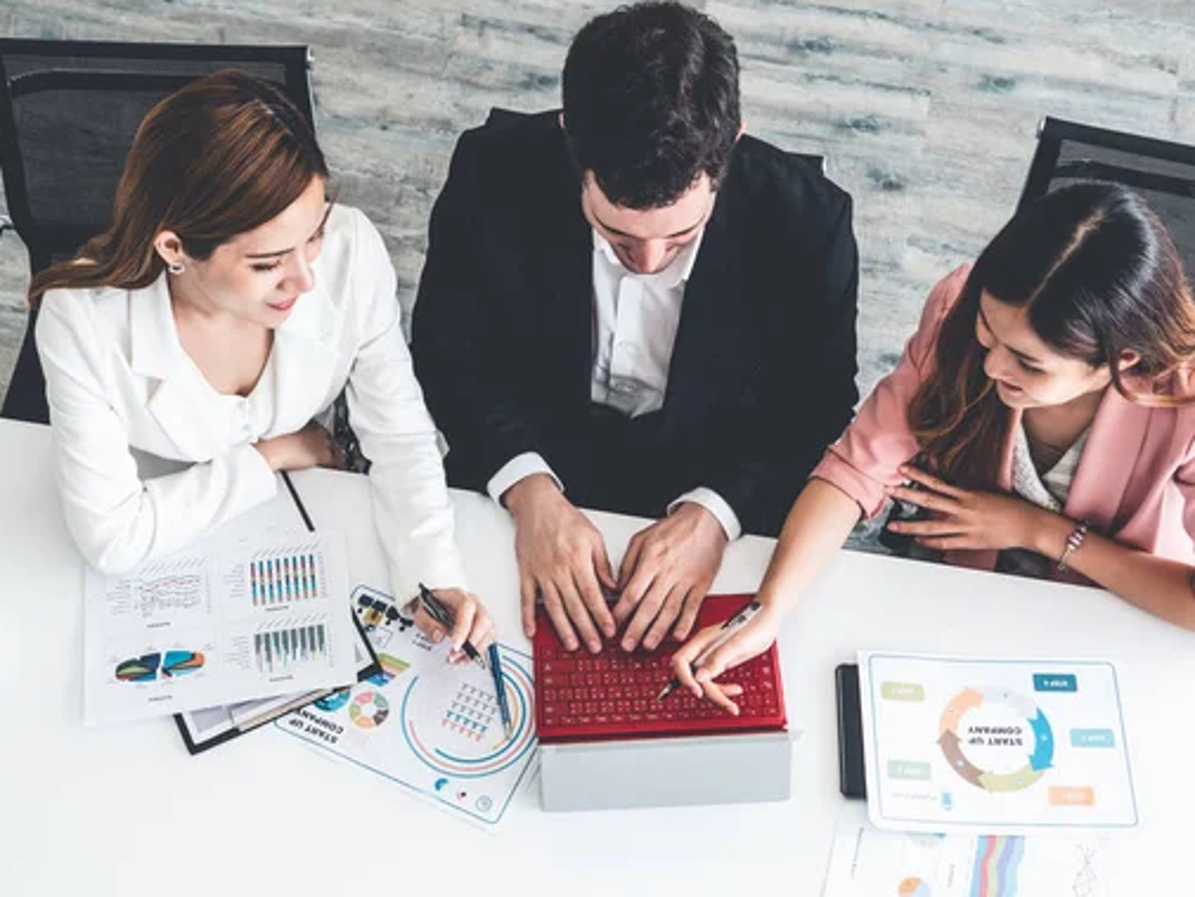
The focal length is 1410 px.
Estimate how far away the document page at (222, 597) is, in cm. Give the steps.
Edges: (83, 631), (351, 587)
Physical span ≈ 32.1 cm
Apparent span = sqrt((351 - 83)^2 + (631 - 587)^2) = 272 px
Distance = focal length * physical span / apparent span = 1410 * 32.1 / 272 = 166.4 cm
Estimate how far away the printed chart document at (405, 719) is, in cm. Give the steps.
Edges: (286, 715), (502, 815)
Physical span ≈ 27.1 cm
Apparent span = sqrt((502 - 286)^2 + (815 - 715)^2) = 238 px
Distance = focal length * physical span / apparent span = 1410 * 27.1 / 238 = 160.6 cm
